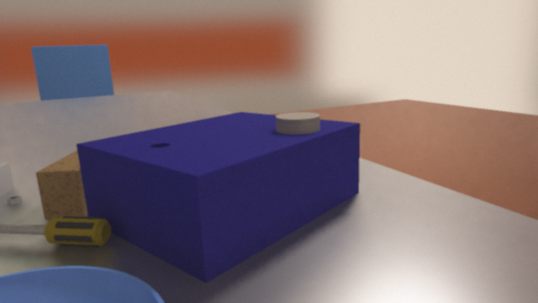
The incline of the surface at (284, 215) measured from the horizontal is 90°.
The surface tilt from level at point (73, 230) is 69°.
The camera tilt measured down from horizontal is 14°.
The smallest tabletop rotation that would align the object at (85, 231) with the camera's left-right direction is 9°.
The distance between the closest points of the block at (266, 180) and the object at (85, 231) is 0.5 cm.
